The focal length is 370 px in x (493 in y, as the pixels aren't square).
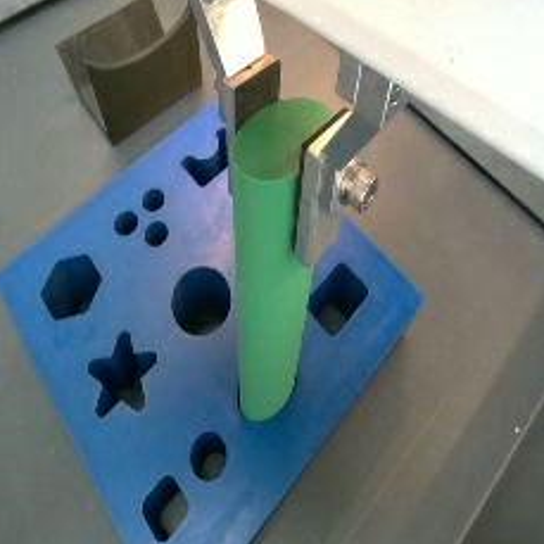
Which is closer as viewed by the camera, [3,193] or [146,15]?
[3,193]

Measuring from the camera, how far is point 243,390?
0.713 feet

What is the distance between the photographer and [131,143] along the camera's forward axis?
39.6 centimetres

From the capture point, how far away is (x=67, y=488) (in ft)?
0.85

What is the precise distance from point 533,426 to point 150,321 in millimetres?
296

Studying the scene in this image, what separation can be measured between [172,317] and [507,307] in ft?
0.95

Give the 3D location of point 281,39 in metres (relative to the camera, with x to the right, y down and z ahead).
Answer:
(0.012, -0.222, 0.478)

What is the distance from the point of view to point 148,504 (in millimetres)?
221

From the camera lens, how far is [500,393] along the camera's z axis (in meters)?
0.30

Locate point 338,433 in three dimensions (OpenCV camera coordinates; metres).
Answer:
(0.051, 0.093, 0.285)

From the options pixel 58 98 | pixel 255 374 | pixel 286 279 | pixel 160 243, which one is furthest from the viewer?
pixel 58 98

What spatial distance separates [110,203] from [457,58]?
0.28 metres

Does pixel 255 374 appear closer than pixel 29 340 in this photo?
Yes

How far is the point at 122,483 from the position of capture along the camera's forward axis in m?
0.22

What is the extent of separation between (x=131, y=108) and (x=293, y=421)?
0.30 metres

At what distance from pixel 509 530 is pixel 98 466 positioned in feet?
0.85

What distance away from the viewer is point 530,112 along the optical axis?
0.233ft

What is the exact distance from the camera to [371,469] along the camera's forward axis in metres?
0.28

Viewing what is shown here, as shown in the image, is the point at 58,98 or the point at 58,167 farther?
the point at 58,98

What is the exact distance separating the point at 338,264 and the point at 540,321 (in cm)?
19.3

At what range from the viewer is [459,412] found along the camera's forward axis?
0.30 meters

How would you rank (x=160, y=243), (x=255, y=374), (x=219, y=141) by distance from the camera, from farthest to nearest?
(x=219, y=141) > (x=160, y=243) > (x=255, y=374)

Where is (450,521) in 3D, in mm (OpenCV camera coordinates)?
(127, 133, 264)
